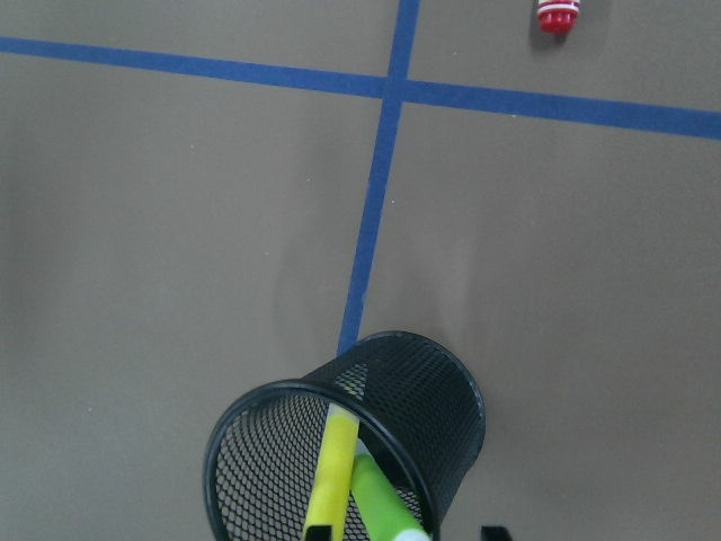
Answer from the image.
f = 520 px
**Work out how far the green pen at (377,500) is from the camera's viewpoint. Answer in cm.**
18.1 cm or so.

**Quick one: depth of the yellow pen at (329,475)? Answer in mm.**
I'd estimate 192 mm.

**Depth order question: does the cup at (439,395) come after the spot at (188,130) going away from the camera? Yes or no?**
No.

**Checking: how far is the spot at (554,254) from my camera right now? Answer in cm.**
Roughly 22.6 cm.

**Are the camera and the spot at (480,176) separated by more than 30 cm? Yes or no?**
No.

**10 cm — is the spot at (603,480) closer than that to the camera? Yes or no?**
No.

